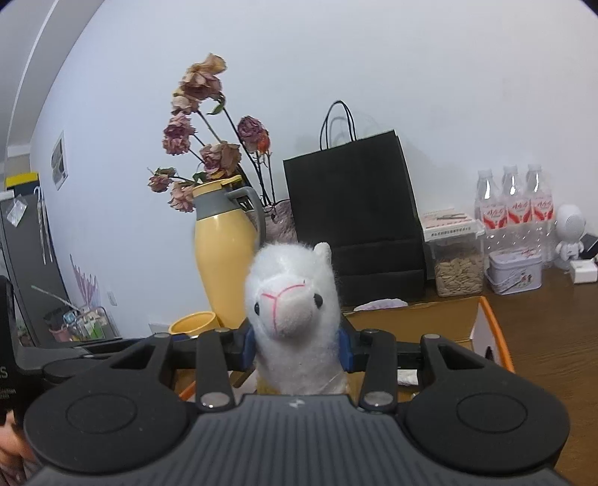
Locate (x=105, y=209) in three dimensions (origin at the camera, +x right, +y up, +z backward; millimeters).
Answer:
(-963, 200, -1150)

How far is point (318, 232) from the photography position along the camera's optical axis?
57.5cm

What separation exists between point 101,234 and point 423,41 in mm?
1605

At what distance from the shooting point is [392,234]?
1.640 feet

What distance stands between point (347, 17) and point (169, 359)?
74.4cm

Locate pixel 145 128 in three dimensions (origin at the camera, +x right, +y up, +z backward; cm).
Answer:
(-58.4, 46.3, -88.2)

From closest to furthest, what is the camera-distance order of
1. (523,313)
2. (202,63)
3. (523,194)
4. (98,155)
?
(523,313) → (202,63) → (523,194) → (98,155)

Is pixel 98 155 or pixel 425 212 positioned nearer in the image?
pixel 425 212

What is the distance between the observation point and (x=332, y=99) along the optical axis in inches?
22.86

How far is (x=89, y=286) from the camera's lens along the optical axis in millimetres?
1507

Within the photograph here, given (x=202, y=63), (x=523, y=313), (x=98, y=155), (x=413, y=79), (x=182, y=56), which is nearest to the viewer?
(x=523, y=313)

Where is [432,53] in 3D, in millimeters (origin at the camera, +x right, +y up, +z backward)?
(294, 431, -446)

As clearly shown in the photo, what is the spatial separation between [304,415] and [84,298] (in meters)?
2.28

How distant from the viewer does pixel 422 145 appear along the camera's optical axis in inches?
20.79

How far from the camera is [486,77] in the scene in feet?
1.35

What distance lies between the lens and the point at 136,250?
1089 millimetres

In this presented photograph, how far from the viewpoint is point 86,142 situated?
1.12 metres

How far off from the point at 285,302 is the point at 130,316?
1.54 meters

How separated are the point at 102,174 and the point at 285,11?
111.6 cm

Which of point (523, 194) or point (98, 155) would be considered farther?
point (98, 155)

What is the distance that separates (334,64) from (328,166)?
275mm

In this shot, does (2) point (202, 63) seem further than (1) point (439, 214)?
No

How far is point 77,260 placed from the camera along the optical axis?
1.52 metres
